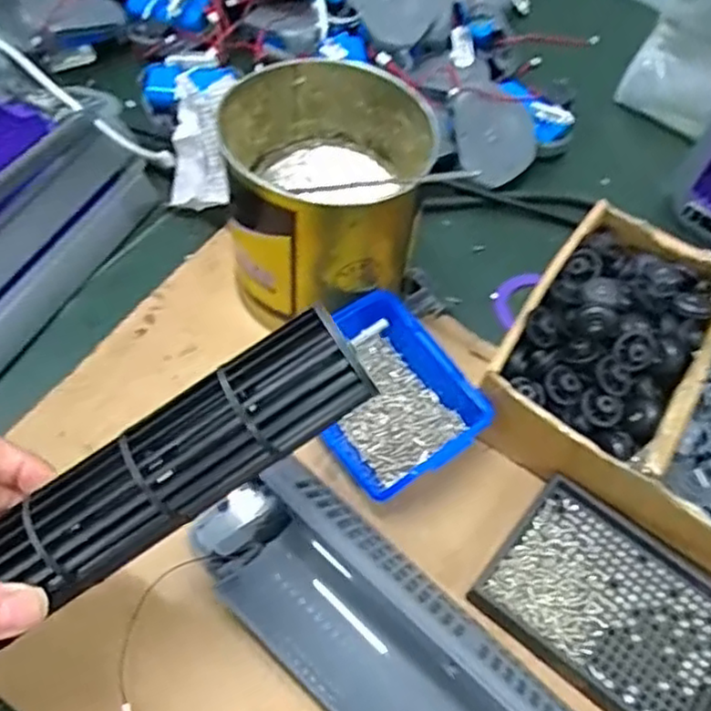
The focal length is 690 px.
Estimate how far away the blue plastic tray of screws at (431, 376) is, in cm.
41.9
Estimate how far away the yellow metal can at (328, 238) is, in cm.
43.1
